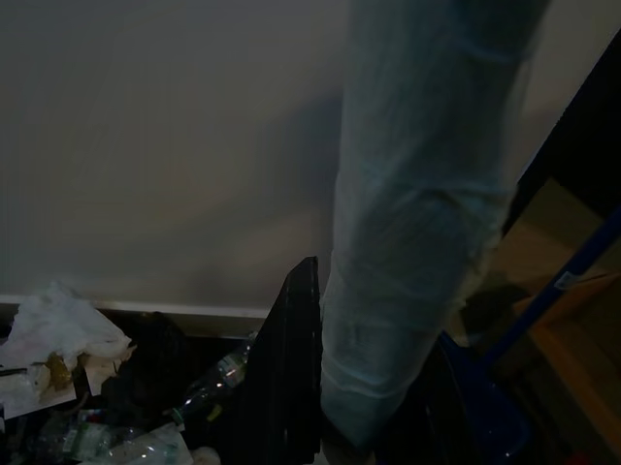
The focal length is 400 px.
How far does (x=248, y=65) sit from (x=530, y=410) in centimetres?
70.1

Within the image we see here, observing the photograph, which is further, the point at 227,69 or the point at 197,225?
the point at 197,225

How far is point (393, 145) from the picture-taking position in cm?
5.3

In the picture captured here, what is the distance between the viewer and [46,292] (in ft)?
2.06

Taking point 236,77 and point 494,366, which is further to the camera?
point 494,366

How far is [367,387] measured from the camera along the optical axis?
2.40 inches

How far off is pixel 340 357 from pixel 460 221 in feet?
0.09

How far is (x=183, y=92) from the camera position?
386 mm

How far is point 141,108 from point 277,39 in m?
0.16

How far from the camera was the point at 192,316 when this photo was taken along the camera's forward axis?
679mm

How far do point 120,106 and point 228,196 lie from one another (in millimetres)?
152

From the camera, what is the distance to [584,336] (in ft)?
2.83

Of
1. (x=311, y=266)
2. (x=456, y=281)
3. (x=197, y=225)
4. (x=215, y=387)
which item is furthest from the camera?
(x=215, y=387)

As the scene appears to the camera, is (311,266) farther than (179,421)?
No

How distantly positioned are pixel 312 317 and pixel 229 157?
15.48 inches

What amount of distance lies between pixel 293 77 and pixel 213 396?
515mm

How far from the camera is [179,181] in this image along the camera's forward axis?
0.47 metres

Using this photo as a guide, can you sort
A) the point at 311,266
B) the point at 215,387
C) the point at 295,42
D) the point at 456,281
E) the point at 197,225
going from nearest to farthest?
the point at 456,281
the point at 311,266
the point at 295,42
the point at 197,225
the point at 215,387

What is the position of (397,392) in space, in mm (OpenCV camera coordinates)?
(13, 26, 62)

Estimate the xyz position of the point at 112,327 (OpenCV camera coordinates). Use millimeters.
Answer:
(-284, 139, 556)

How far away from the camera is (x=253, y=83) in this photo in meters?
0.38

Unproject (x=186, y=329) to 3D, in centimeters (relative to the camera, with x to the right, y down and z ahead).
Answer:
(-22.7, 18.0, 71.1)

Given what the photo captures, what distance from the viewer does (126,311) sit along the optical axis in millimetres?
663
